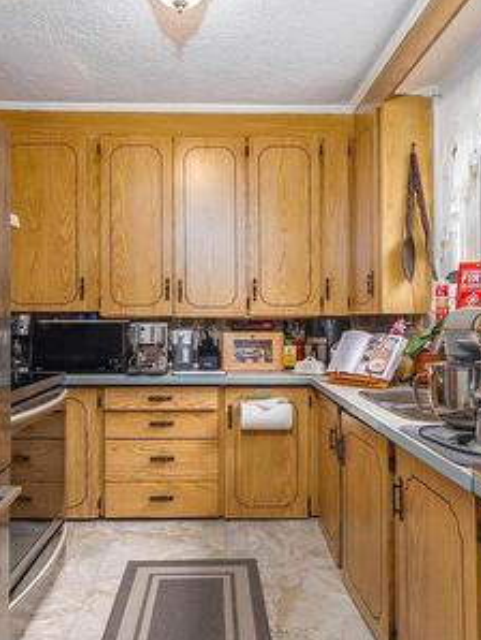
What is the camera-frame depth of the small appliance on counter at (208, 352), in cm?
337.1
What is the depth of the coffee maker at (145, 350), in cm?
323.9
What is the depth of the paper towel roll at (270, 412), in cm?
287.5
